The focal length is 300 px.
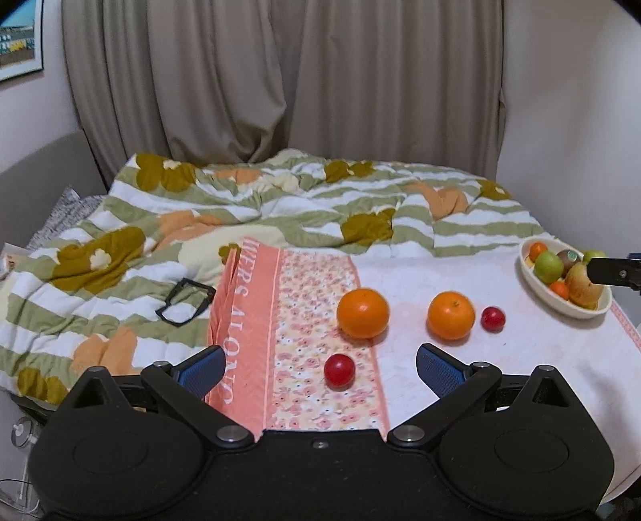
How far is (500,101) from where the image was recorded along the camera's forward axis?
3.517 feet

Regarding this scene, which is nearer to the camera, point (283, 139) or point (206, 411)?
point (206, 411)

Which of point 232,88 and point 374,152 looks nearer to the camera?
point 232,88

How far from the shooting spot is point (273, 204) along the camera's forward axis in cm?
93.5

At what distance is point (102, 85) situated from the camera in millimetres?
915

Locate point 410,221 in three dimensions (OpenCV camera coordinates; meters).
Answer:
(0.250, -0.162, 0.800)

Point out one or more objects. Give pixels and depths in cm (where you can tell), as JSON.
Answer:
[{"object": "bowl", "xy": [537, 284], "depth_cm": 34.8}, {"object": "striped quilt", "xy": [280, 204], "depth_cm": 92.8}, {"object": "white cloth", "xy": [409, 384], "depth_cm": 28.3}, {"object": "black glasses", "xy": [186, 301]}, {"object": "pink flowered band", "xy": [316, 304]}]

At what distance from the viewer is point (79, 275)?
63.2cm

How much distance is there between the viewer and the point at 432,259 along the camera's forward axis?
45.7cm

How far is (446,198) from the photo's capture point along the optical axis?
0.964 meters

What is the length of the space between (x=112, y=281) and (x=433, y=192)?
41.62 inches

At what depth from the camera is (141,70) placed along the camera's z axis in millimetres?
931

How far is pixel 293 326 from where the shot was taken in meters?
0.346

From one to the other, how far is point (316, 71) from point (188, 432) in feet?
4.665

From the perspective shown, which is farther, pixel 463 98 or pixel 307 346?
pixel 463 98

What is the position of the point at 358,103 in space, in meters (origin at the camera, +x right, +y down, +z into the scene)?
(0.180, -0.832, 1.234)

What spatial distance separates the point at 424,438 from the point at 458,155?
1.707 metres

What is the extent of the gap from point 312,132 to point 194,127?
0.559 meters
